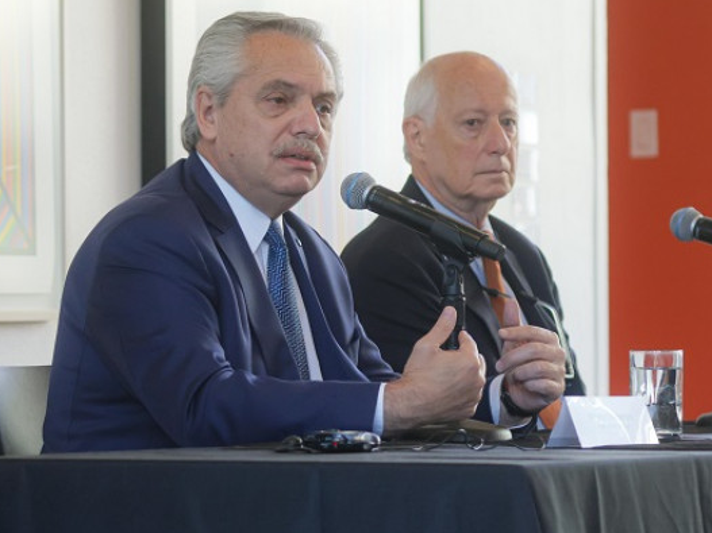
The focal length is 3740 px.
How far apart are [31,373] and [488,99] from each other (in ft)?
5.61

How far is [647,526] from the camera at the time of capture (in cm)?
364

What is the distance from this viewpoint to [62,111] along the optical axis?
7.32 meters

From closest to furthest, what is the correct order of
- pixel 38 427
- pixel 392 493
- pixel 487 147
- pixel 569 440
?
pixel 392 493 < pixel 569 440 < pixel 38 427 < pixel 487 147

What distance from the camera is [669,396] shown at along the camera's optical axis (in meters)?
4.82

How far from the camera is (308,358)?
5.14 meters

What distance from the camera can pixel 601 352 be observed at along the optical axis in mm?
10395

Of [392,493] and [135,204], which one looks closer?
[392,493]

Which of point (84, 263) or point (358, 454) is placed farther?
point (84, 263)

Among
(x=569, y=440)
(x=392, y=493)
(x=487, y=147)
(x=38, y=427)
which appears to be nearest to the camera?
(x=392, y=493)

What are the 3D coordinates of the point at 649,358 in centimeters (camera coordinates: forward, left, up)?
(488, -38, -12)

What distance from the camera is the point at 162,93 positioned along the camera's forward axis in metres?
7.61

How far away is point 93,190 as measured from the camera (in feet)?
24.6

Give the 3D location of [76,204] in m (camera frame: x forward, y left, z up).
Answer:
(7.42, 0.56, 0.12)

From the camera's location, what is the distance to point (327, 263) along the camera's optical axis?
5479 millimetres

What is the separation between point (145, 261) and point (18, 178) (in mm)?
2544

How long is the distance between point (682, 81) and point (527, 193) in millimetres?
2505

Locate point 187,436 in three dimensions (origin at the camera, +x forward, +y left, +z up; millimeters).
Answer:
(4448, 201, -202)

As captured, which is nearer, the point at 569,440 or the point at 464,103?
the point at 569,440

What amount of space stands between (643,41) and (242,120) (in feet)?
24.7

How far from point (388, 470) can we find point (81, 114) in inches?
161

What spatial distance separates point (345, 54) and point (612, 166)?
4.03 m

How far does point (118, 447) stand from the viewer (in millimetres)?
4691
